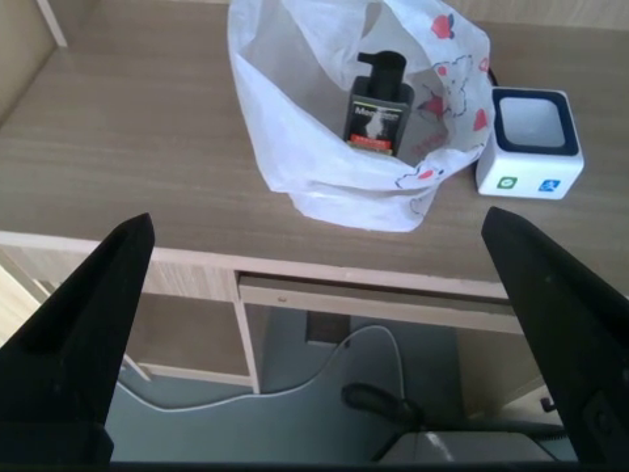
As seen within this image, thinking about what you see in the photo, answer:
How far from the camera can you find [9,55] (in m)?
0.533

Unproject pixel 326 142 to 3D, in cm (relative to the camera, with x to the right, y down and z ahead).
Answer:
(1.0, -7.7, 36.6)

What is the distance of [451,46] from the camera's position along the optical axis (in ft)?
1.599

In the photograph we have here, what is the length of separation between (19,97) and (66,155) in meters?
0.153

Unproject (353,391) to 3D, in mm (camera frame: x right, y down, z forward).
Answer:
(92, 376, 1052)

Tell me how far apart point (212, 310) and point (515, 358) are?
650 millimetres

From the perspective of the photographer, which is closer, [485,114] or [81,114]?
[485,114]

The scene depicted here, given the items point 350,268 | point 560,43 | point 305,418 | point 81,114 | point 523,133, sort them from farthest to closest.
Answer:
point 305,418 → point 560,43 → point 81,114 → point 523,133 → point 350,268

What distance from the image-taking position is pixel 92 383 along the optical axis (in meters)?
0.089

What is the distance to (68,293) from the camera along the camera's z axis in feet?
0.290

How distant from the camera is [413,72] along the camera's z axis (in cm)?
53.2

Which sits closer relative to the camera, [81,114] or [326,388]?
[81,114]

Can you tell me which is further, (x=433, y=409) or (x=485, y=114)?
(x=433, y=409)

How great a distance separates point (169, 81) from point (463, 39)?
0.370m

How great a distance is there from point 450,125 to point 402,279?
0.621 ft

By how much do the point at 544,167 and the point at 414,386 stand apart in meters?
0.751

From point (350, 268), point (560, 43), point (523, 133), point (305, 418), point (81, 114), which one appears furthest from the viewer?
point (305, 418)

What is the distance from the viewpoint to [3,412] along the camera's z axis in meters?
0.066

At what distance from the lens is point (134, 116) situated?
53.8cm

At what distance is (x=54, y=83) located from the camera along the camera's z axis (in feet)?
1.851

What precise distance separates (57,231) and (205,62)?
1.054 feet

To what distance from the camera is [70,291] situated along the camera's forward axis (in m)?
0.089

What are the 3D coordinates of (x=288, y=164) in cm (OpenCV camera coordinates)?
(-2.3, -6.4, 39.3)
